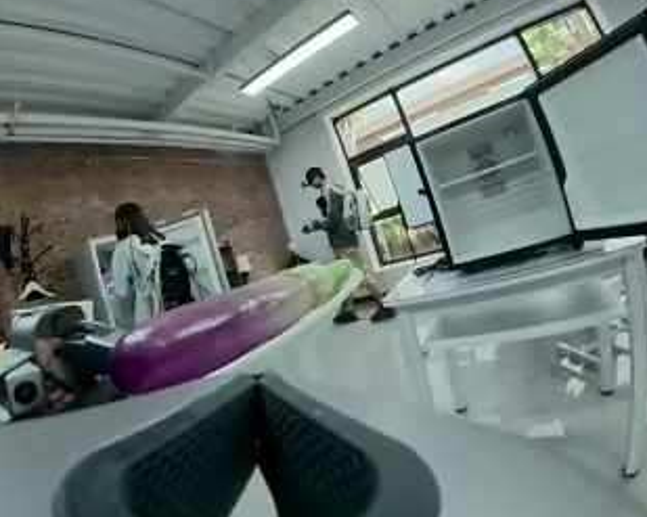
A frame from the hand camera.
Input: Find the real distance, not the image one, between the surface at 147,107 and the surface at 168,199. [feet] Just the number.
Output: 3.4
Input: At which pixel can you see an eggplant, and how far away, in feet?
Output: 214,327, 0.6 ft
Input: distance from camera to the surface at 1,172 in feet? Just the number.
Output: 5.4
